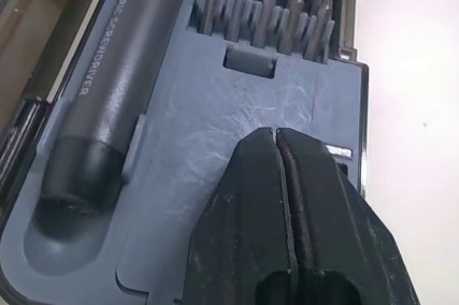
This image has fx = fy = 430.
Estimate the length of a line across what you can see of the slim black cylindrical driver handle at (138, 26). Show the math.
Physical size ≈ 1.6 cm
Endpoints: (111, 18), (169, 37)
Apparent size = √((169 − 111)² + (37 − 18)²) = 61 px
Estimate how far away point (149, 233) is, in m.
0.09
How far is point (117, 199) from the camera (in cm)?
9.5
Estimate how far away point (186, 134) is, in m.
0.10
